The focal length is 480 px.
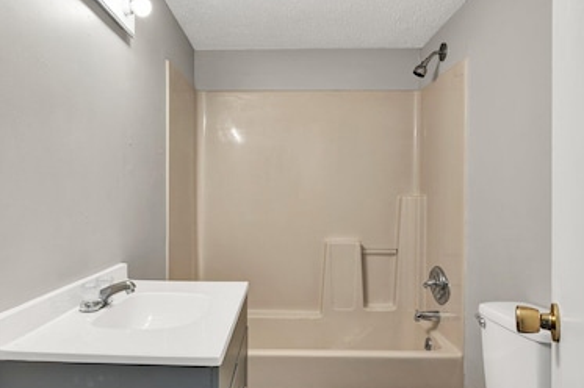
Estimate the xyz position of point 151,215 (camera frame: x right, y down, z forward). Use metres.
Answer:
(-0.65, 0.10, 2.16)

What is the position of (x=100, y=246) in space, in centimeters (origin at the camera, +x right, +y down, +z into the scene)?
(-64, 18, 155)

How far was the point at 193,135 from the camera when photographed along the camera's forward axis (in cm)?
316

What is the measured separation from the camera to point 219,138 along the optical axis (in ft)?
10.9

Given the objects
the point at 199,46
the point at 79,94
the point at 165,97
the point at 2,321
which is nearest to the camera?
the point at 2,321

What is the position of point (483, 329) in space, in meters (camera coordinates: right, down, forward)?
(0.68, 0.49, 1.77)

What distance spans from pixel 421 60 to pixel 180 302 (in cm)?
245

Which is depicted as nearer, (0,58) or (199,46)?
(0,58)

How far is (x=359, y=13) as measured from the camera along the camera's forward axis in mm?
2647

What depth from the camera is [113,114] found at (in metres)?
1.66

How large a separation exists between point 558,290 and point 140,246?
1585mm

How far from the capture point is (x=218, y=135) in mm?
3335

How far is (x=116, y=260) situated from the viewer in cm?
169

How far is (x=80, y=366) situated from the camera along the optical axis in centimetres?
97

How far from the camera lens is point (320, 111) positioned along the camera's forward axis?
11.0 feet

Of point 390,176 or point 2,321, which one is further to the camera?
point 390,176

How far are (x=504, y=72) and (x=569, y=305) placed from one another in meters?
1.52

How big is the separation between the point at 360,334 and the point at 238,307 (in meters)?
2.04

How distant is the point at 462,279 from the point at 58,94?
210 centimetres

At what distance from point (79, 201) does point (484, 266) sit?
1.79 meters

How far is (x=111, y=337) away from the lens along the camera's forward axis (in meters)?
1.08

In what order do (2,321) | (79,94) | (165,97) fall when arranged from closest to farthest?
(2,321) < (79,94) < (165,97)

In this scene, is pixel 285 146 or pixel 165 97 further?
pixel 285 146
